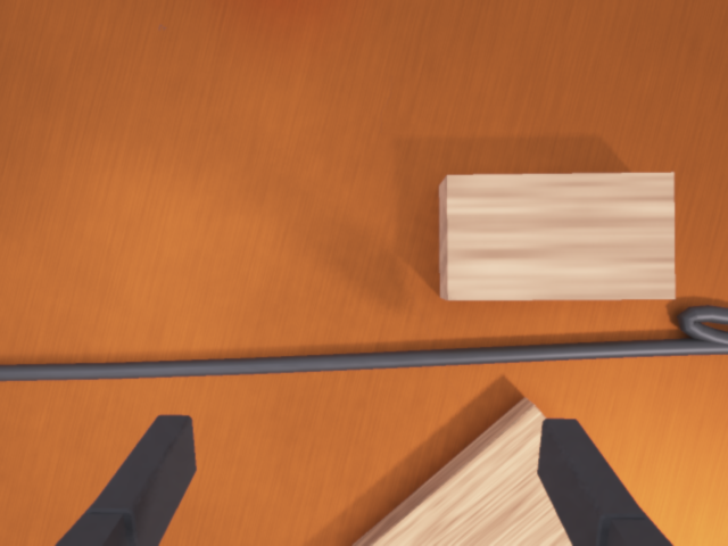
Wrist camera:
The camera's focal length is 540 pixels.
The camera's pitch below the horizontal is 89 deg.
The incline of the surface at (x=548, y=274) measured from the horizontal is 0 deg.
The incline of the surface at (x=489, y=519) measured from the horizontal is 0 deg.
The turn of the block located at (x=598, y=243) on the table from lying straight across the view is 0 deg.
